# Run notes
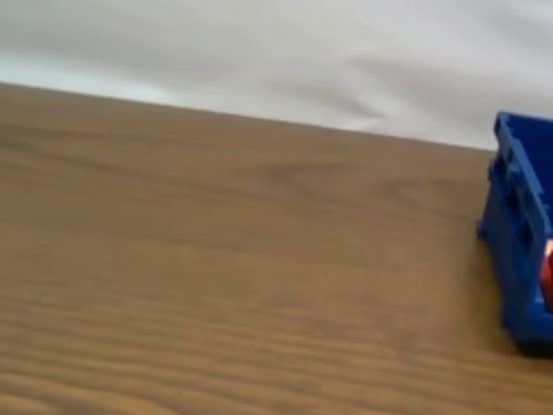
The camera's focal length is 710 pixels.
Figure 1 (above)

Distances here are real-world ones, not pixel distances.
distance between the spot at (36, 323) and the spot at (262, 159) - 23.6 cm
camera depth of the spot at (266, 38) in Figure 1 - 58.6 cm
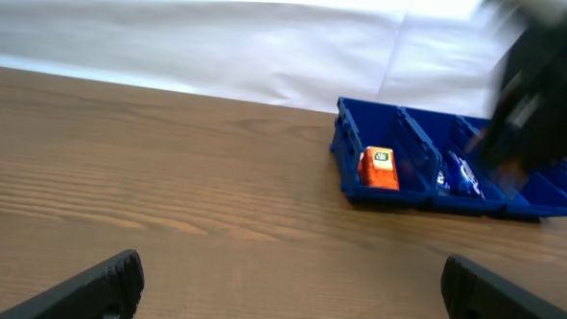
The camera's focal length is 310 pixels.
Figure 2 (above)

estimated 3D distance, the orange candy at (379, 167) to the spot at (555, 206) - 23.7 cm
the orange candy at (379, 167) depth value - 39.0 cm
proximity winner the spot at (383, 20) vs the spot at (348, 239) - The spot at (348, 239)
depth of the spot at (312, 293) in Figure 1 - 41.4 cm
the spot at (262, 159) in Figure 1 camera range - 56.1 cm
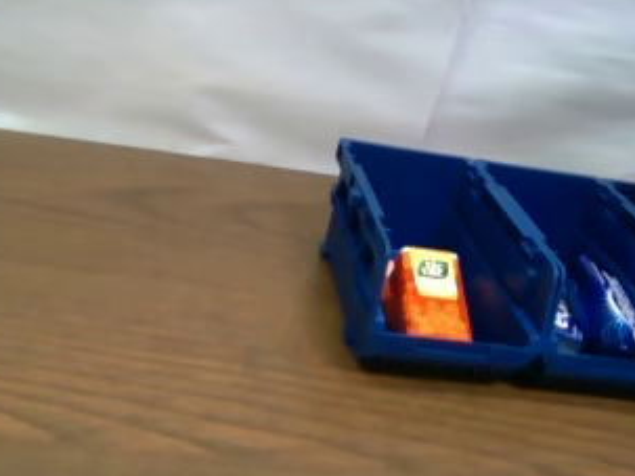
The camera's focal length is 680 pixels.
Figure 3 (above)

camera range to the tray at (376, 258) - 38.1 cm
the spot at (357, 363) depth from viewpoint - 40.2 cm
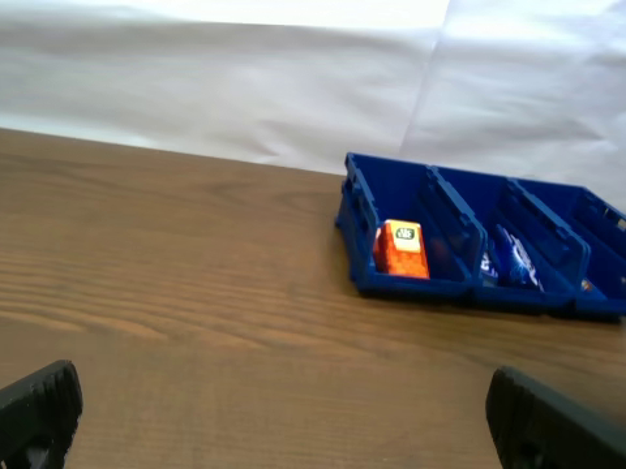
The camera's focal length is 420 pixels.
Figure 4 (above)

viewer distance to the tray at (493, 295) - 39.7 cm
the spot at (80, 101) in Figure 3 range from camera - 56.9 cm
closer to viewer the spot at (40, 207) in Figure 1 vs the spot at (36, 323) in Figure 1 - The spot at (36, 323) in Figure 1
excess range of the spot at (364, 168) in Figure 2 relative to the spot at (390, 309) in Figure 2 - 12.3 cm
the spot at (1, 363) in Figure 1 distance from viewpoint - 35.0 cm
